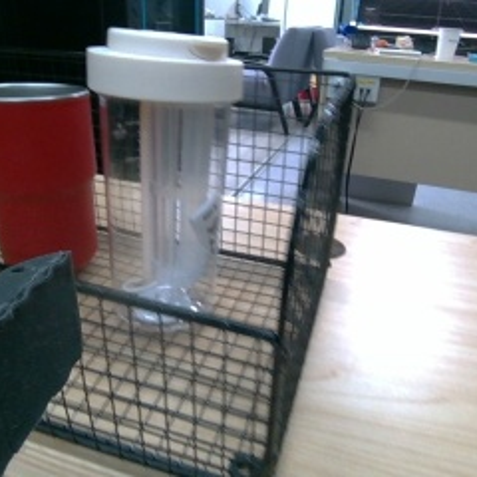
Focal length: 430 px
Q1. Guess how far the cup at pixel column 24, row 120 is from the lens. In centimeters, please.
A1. Close to 26.7 cm.

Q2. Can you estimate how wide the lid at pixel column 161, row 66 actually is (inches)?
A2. 1.3 in

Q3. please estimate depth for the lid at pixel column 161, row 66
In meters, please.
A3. I'd say 0.206 m.

